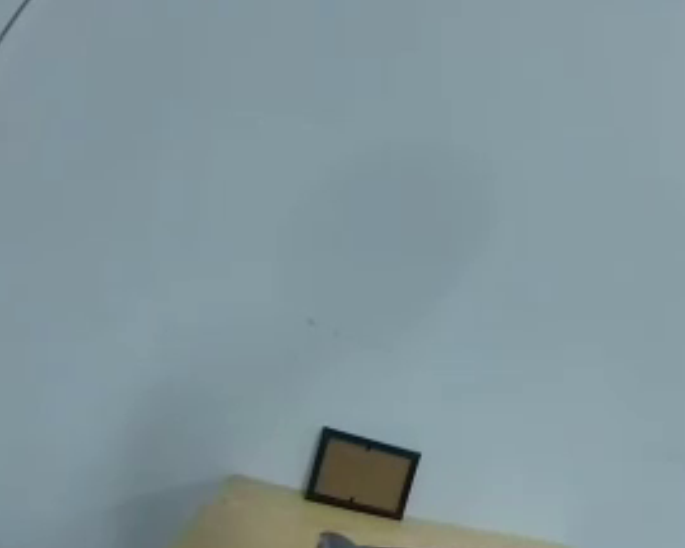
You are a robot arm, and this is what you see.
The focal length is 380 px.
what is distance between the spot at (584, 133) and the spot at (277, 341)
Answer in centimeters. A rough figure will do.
Between the spot at (584, 133) and the spot at (277, 341), the distance is 58 cm.
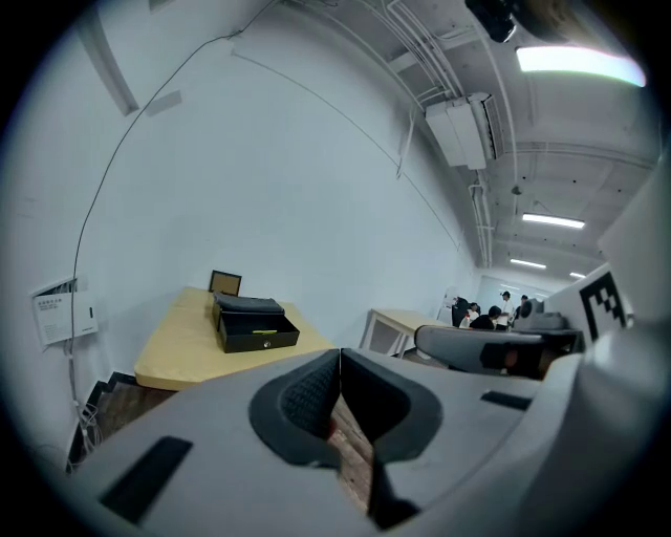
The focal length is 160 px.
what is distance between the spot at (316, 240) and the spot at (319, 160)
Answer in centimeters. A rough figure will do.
Between the spot at (316, 240) and the spot at (319, 160), the distance is 52 cm.
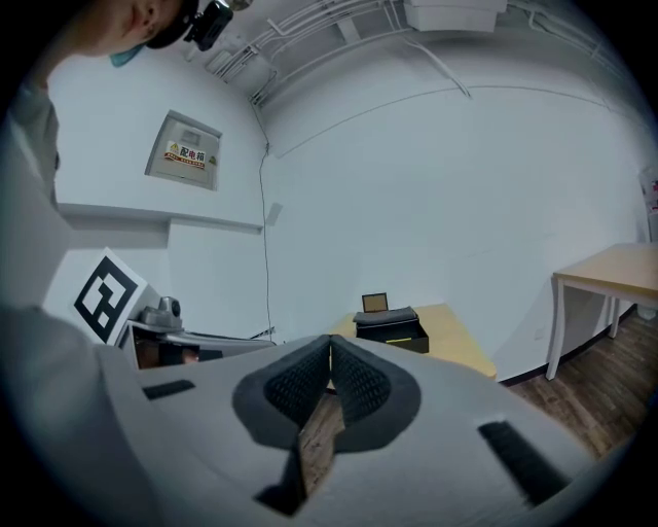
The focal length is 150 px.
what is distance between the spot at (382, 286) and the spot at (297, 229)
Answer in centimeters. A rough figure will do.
Between the spot at (382, 286) and the spot at (297, 229), the distance is 74 cm.
